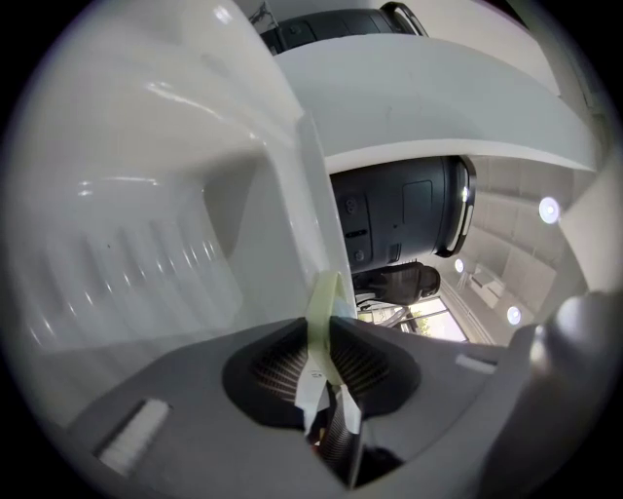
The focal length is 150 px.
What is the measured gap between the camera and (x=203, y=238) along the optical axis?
0.087 metres

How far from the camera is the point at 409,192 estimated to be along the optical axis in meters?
0.443

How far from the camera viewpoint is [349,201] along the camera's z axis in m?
0.481

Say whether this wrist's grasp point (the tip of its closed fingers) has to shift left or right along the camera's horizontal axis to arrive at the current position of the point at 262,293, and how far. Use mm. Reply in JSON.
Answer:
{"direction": "left", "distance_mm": 51}

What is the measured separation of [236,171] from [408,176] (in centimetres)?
53.6

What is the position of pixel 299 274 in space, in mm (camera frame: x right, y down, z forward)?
(-12, 20, 116)

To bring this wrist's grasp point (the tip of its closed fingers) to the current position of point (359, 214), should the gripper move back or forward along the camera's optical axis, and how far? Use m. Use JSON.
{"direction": "forward", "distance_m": 0.396}

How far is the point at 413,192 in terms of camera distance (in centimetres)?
44.1

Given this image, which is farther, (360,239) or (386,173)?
(360,239)

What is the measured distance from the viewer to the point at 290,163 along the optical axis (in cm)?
11.8

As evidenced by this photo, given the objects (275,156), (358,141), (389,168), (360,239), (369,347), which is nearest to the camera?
(369,347)

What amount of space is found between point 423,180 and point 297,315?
22.62 inches

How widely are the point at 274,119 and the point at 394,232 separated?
0.563 metres

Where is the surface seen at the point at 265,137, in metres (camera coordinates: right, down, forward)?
(-0.033, -0.076, 0.083)

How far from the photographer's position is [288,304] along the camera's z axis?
0.121m

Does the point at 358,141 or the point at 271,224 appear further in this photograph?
the point at 358,141

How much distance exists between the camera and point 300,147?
0.485ft

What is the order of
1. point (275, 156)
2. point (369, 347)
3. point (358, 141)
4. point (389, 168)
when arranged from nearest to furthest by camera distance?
point (369, 347)
point (275, 156)
point (358, 141)
point (389, 168)

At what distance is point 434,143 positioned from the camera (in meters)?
0.165

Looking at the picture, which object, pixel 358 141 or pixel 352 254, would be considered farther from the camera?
pixel 352 254

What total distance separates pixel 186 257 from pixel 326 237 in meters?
0.151

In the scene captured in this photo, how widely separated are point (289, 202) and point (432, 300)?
7499 millimetres

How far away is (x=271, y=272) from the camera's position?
0.372ft

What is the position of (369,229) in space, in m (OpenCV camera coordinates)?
(0.211, -0.075, 0.536)

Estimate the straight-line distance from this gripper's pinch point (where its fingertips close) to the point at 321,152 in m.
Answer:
0.180

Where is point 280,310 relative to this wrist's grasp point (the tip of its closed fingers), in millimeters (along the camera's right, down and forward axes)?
(-37, 0, 11)
